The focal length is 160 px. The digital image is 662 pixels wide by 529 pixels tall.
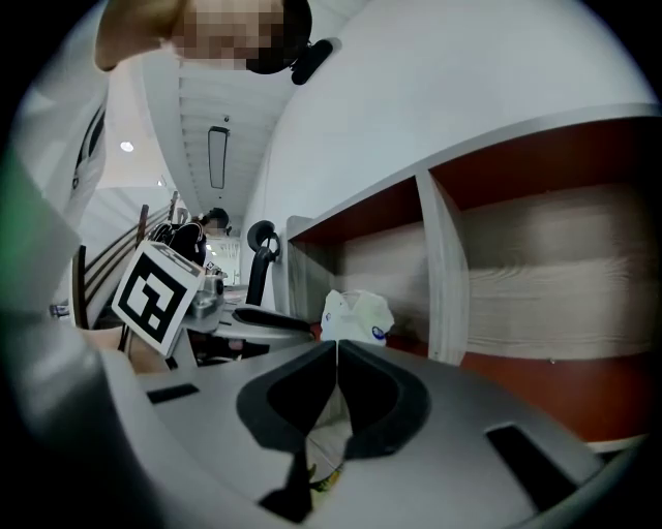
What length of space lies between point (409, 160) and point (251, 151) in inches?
91.78

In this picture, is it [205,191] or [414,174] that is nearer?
[414,174]

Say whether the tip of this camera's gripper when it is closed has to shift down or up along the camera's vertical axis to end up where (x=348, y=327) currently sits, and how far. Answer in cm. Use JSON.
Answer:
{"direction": "down", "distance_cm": 3.2}

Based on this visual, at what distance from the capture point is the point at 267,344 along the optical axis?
0.13m

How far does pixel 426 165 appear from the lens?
102 millimetres

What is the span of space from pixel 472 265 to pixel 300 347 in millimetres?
220

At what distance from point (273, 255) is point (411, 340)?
28.68 inches

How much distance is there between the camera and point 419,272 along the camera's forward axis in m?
0.23

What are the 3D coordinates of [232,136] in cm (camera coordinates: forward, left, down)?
(140.6, 125.0, -151.2)

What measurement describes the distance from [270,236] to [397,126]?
2.325ft

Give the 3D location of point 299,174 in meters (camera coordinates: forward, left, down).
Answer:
(0.652, 0.162, -0.396)

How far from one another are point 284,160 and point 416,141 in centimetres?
90.1

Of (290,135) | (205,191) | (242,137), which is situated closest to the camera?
(290,135)

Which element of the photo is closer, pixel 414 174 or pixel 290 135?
pixel 414 174

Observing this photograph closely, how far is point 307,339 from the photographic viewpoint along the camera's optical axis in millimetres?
157

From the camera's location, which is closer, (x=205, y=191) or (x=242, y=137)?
(x=242, y=137)

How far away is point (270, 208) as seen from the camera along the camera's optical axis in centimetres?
107.6

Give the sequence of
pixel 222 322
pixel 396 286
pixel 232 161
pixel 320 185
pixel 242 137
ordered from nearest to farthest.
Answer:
pixel 222 322
pixel 396 286
pixel 320 185
pixel 242 137
pixel 232 161

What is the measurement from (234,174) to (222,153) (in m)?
0.93

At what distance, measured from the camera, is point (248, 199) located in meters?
2.51

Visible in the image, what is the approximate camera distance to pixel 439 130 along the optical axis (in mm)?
186

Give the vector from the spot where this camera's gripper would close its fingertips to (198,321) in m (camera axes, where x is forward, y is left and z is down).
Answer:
(0.005, 0.118, 0.003)

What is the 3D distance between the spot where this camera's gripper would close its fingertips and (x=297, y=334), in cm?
6.1

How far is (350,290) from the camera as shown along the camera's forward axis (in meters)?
0.36

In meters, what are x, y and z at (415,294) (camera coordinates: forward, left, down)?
(0.236, -0.130, 0.055)

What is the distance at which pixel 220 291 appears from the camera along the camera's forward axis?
16.1 cm

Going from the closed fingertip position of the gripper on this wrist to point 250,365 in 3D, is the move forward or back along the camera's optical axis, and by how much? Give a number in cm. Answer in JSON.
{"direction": "back", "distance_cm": 4.4}
